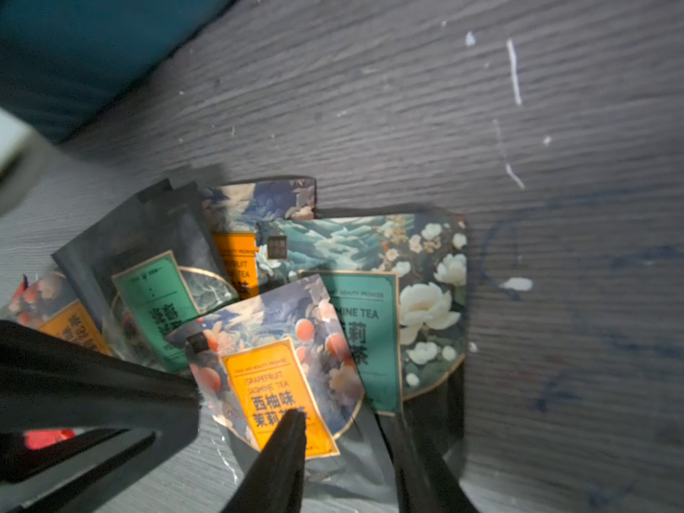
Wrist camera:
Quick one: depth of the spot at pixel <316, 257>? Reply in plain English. Seen from the camera, the spot at pixel <316, 257> lies at a depth of 10.4 centimeters.
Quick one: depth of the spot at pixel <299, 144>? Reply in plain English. Seen from the camera, the spot at pixel <299, 144> lies at a depth of 11.0 centimeters.
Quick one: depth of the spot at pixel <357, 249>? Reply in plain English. Seen from the camera, the spot at pixel <357, 249> lies at a depth of 9.8 centimeters.
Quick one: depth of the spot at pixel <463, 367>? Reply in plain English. Seen from the camera, the spot at pixel <463, 367> lies at a depth of 9.1 centimeters.
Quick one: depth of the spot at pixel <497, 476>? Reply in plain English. Seen from the camera, the spot at pixel <497, 476> lies at a depth of 9.1 centimeters.
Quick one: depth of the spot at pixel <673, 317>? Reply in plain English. Seen from the camera, the spot at pixel <673, 317> lies at a depth of 6.7 centimeters.
